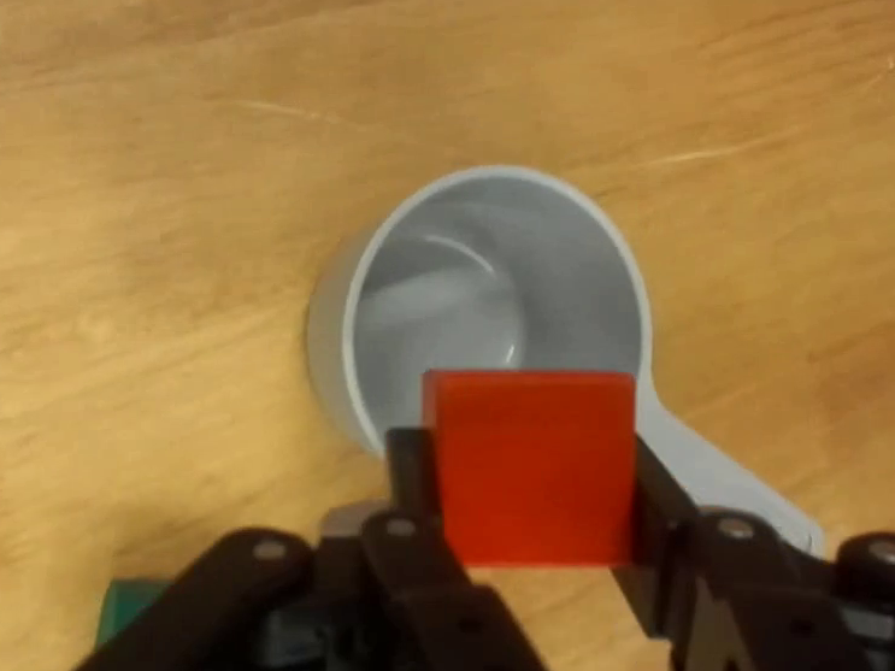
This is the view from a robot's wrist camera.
* **farther item, the cup vs the red-orange block:** cup
* **the red-orange block breadth (cm):** 3.4
* **Euclidean distance the cup at 489,283 to the red-orange block at 533,428 (cm):** 12.8
